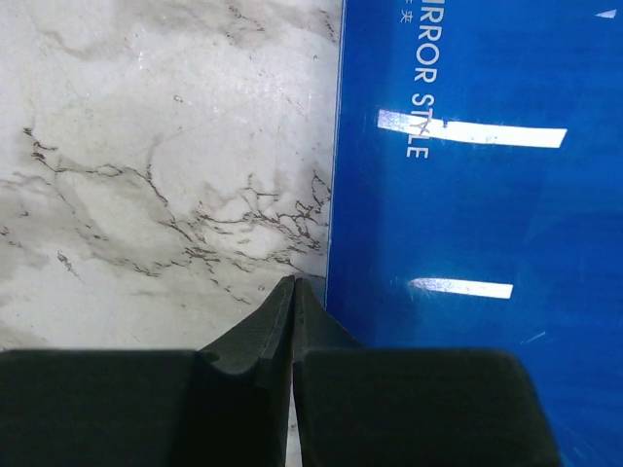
Is the surface at (124, 305) more than 0.4 metres from where the picture was taken?
A) Yes B) No
B) No
Of the surface at (53, 284) and the surface at (491, 97), which lies nearer to the camera?
A) the surface at (491, 97) B) the surface at (53, 284)
A) the surface at (491, 97)
If you stretched a string from the surface at (124, 305) straight to the surface at (33, 31), how long would it be?
A) 0.018 metres B) 0.033 metres C) 0.112 metres D) 0.061 metres
C) 0.112 metres
From where this photo was taken, how far away is the surface at (126, 116)?
A) 0.145 metres B) 0.281 metres C) 0.075 metres
A) 0.145 metres
From the camera, how far is the surface at (540, 44)?
A) 0.120 metres B) 0.082 metres
A) 0.120 metres
Is the surface at (33, 31) more than 0.2 metres from where the picture was taken?
A) No B) Yes
A) No
Give me the range from the camera to the surface at (269, 96).
A) 0.137 metres B) 0.077 metres C) 0.043 metres D) 0.024 metres
A) 0.137 metres
